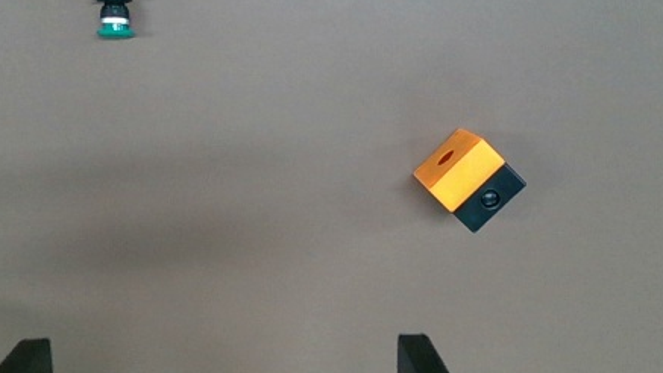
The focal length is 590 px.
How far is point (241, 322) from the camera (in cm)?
67.8
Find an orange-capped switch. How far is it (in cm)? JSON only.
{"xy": [468, 176], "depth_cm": 56.7}
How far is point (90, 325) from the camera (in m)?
0.68
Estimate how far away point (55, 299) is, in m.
0.68
